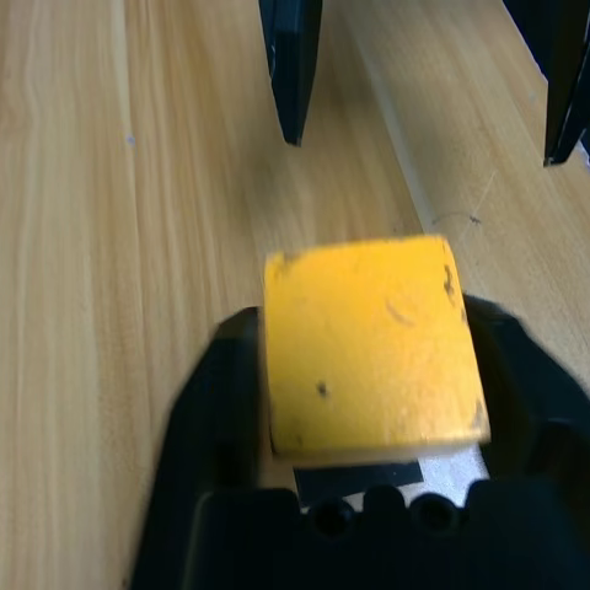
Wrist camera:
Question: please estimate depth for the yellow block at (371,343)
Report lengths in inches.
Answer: 4

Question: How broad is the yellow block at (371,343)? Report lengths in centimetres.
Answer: 4

